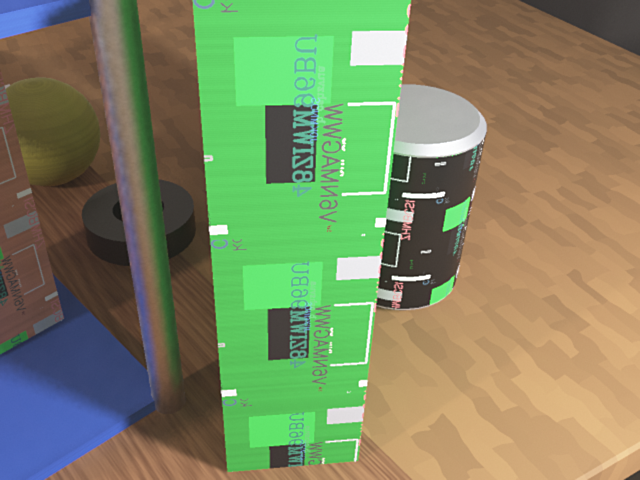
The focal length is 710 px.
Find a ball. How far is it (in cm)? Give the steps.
Location: (53, 129)
Endpoints: (45, 78), (70, 179)
Size in the image = sqrt((70 - 45)^2 + (179 - 78)^2) = 104 px
Actual size: about 6.7 cm
Distance from the camera = focal length * actual size / size in the image = 710 * 6.7 / 104 = 45.7 cm
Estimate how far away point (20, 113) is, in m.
0.448
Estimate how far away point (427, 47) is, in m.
0.718
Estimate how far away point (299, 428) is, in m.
0.309
